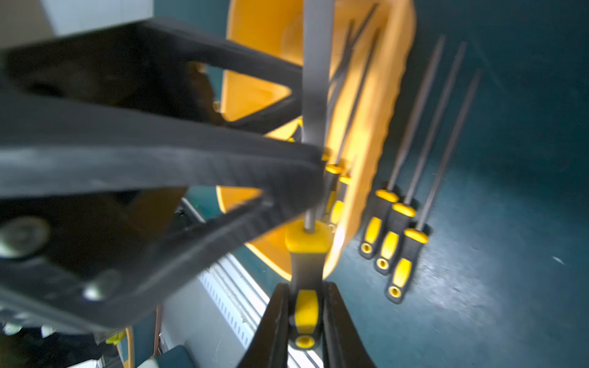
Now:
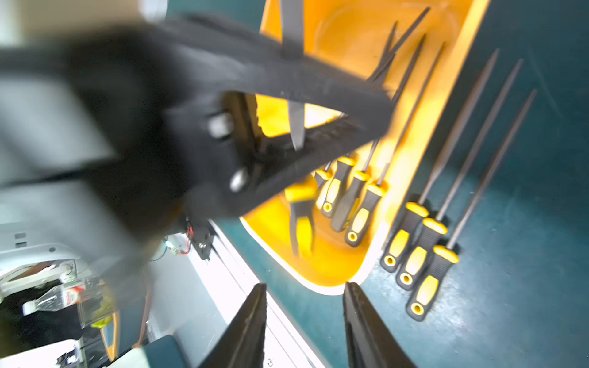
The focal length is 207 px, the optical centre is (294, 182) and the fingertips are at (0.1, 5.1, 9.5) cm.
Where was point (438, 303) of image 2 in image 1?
[416, 284]
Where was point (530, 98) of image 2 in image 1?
[476, 77]
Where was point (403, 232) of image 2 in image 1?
[376, 219]
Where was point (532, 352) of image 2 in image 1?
[503, 323]
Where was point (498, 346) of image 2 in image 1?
[473, 321]
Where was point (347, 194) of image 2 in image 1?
[324, 189]
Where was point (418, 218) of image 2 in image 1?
[388, 204]
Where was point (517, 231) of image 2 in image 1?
[478, 206]
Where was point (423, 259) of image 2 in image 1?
[395, 243]
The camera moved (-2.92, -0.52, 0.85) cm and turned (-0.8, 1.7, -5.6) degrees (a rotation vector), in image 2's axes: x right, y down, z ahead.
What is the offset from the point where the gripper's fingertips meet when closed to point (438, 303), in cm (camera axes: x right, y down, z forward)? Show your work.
Match in image 1: (416, 284)
Lens distortion: small
Without the rotation = (416, 284) rotated by (0.8, -1.7, 5.6) degrees = (397, 290)
Shift in x = 397 − 438 = -41 px
Pixels from centre = 397 − 294 = 103 px
Depth = (focal length × move right − pixels from centre × move ahead) ÷ shift = (207 × (-2.92) − 103 × 0.85) ÷ (-41) = (-604.44 − 87.55) ÷ (-41) = -691.99 ÷ (-41) = 16.9 cm
Right of the camera ≈ 11.8 cm
Down from the camera ≈ 9.3 cm
From the fingertips = (right, down, depth) − fingertips = (11.8, 9.3, 16.9) − (0.1, 5.1, 9.5) = (11.7, 4.2, 7.4) cm
Between the fingers? no
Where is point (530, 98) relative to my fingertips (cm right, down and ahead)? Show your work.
Match in image 1: (476, 77)
Lens distortion: small
Without the rotation = (476, 77) rotated by (0.8, -1.7, 5.6) degrees = (476, 94)
Shift in x = 476 − 530 = -54 px
Pixels from centre = 476 − 294 = 182 px
Depth = (focal length × move right − pixels from centre × move ahead) ÷ shift = (207 × (-2.92) − 182 × 0.85) ÷ (-54) = (-604.44 − 154.7) ÷ (-54) = -759.14 ÷ (-54) = 14.1 cm
Right of the camera ≈ 16.2 cm
Down from the camera ≈ -5.4 cm
From the fingertips = (right, down, depth) − fingertips = (16.2, -5.4, 14.1) − (0.1, 5.1, 9.5) = (16.1, -10.5, 4.6) cm
Between the fingers? no
